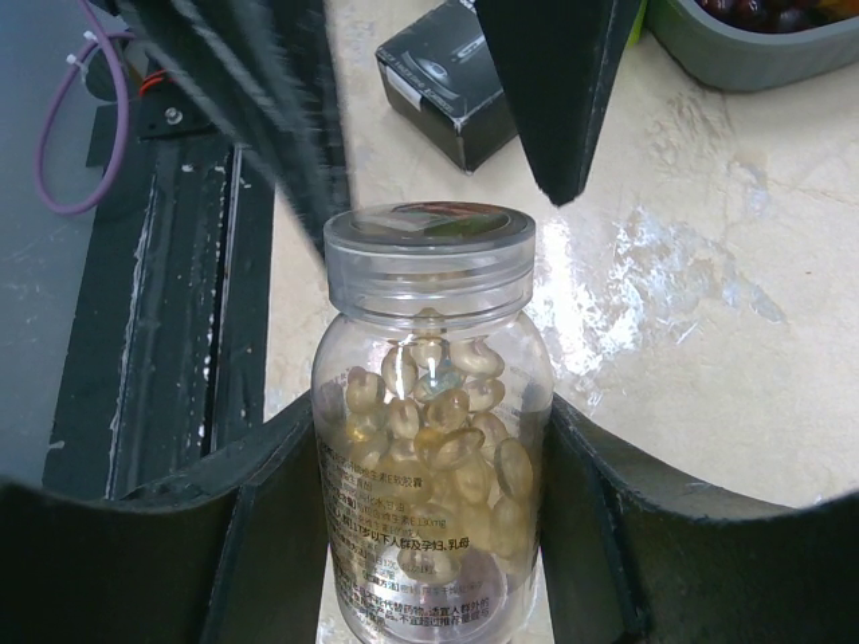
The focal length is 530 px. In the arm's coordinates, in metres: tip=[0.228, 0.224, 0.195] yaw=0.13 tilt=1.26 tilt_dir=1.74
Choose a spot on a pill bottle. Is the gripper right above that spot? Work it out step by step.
Pill bottle: at (434, 368)
Going straight down, the gripper lands at: (435, 393)
Offset right in the image ~ 0.008 m
Offset up in the image ~ -0.011 m (measured parallel to the ground, though from here the point appears above the landing spot)
Image right, in the arm's axes = (cos(yaw), sin(yaw)) = (cos(0.13), sin(0.13)) = (0.992, 0.130)
Image up, in the arm's axes = (-sin(yaw), cos(yaw)) = (-0.130, 0.992)
Move = offset right * image right + offset up * image up = 0.008 * (0.992, 0.130) + (-0.011) * (-0.130, 0.992) = (0.009, -0.010) m
Target = tip + move = (0.228, 0.224) + (0.009, -0.010) = (0.237, 0.214) m
Distance to move = sqrt(0.009**2 + (-0.010)**2) = 0.013 m
Lined up (within 0.02 m)? 0.013 < 0.02, so yes
